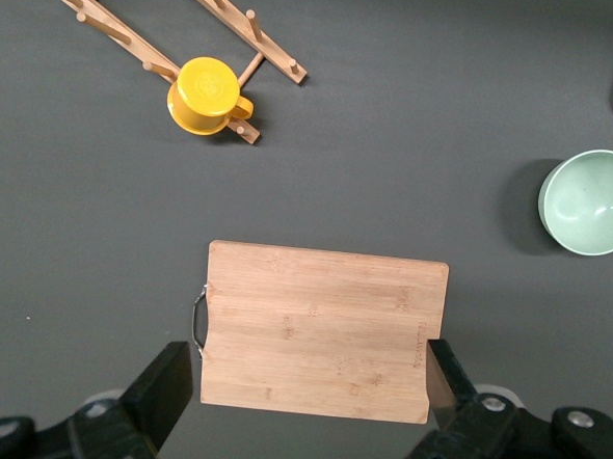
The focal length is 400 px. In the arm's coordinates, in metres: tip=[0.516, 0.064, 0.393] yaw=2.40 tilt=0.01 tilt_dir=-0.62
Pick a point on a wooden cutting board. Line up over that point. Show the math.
Wooden cutting board: pixel (317, 331)
Going straight down, the gripper lands at: (331, 233)
Error right in the picture ≈ -0.022 m
Error up in the picture ≈ -0.137 m
Picture right, in the arm's axes = (cos(yaw), sin(yaw)) = (cos(2.40), sin(2.40)) = (-0.737, 0.675)
Picture up, in the arm's axes = (-sin(yaw), cos(yaw)) = (-0.675, -0.737)
Move = error right · picture right + error up · picture up = -0.022 · (-0.737, 0.675) + (-0.137) · (-0.675, -0.737) = (0.109, 0.086) m
Goal = tip + move = (0.516, 0.064) + (0.109, 0.086) = (0.625, 0.150) m
Length of the move = √(0.109² + 0.086²) = 0.139 m
Lined up already (within 0.02 m)? 0.139 ≥ 0.02, so no
